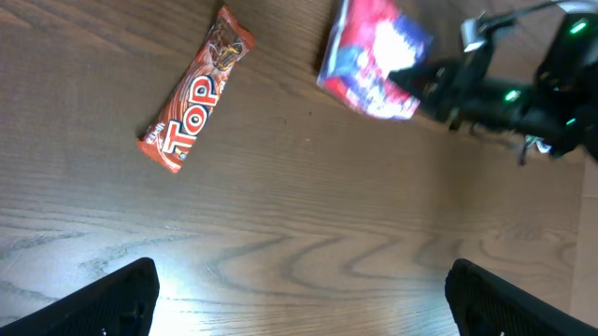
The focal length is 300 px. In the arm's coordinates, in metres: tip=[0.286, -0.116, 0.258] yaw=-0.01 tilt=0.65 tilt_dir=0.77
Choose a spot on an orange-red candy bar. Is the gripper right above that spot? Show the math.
Orange-red candy bar: at (195, 93)
Where the gripper would land: (183, 194)
Offset right in the image: about 0.010 m
Offset up in the image: about 0.107 m
Image right, in the arm's axes = (cos(yaw), sin(yaw)) = (cos(-0.01), sin(-0.01)) = (1.000, -0.010)
Image up, in the arm's axes = (-sin(yaw), cos(yaw)) = (0.010, 1.000)
Move = offset right * image right + offset up * image up = 0.010 * (1.000, -0.010) + 0.107 * (0.010, 1.000) = (0.011, 0.107) m
Target = tip + move = (0.286, -0.116) + (0.011, 0.107) = (0.297, -0.009) m
Distance to move = sqrt(0.011^2 + 0.107^2) = 0.108 m
Lined up (within 0.02 m)? 0.108 >= 0.02, so no
